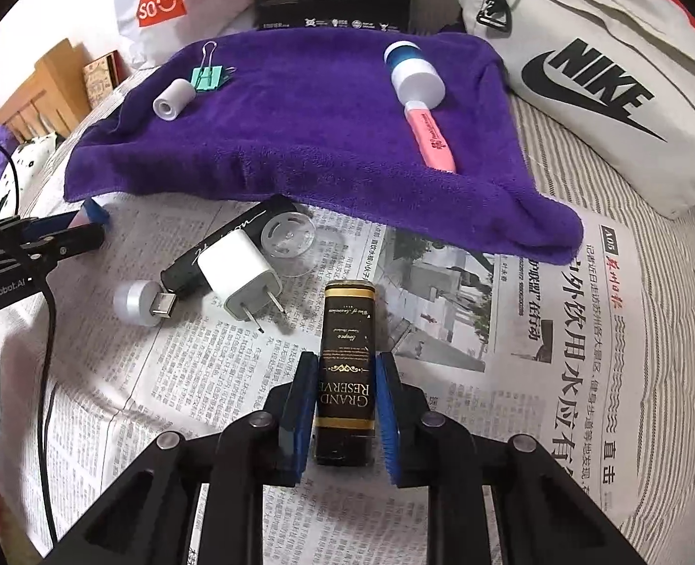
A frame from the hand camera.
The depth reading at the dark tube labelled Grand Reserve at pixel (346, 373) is 4 inches.
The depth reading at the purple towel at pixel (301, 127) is 8 inches.
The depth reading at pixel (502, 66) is 8 inches.
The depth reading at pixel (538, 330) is 5 inches.
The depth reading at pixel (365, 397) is 4 inches.
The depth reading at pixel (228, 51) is 10 inches.
